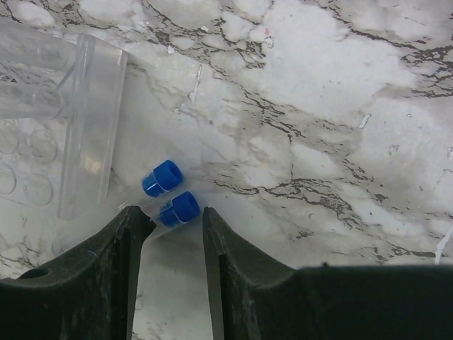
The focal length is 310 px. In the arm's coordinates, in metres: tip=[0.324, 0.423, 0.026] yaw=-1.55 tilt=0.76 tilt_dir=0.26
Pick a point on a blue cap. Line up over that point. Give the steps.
Blue cap: pixel (165, 178)
Going straight down, the gripper lands at: (172, 214)
Gap right in the image ≈ -0.003 m
Gap up in the image ≈ 0.018 m
Image right, in the arm's axes = (cos(yaw), sin(yaw)) = (cos(-1.55), sin(-1.55)) = (0.021, -1.000)
Image up, in the arm's axes = (-sin(yaw), cos(yaw)) = (1.000, 0.021)
Move = gap right * image right + gap up * image up = -0.003 * (0.021, -1.000) + 0.018 * (1.000, 0.021) = (0.018, 0.003) m
Goal = tip + move = (0.324, 0.423) + (0.018, 0.003) = (0.342, 0.426) m
Distance to move = sqrt(0.018^2 + 0.003^2) = 0.018 m
Already lined up (within 0.02 m)? 0.018 < 0.02, so yes
